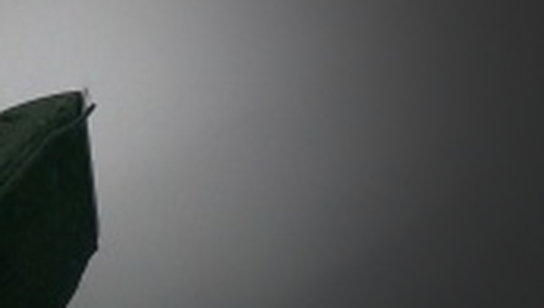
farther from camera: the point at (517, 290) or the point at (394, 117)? the point at (394, 117)
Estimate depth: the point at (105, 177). 22.1 centimeters
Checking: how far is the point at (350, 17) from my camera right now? 26.5 centimeters
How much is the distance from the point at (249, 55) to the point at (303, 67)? 2.1 centimeters
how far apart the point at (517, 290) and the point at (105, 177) 12.8 centimeters
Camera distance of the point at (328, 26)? 26.2 centimeters
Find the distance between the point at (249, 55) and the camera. 25.3 centimeters
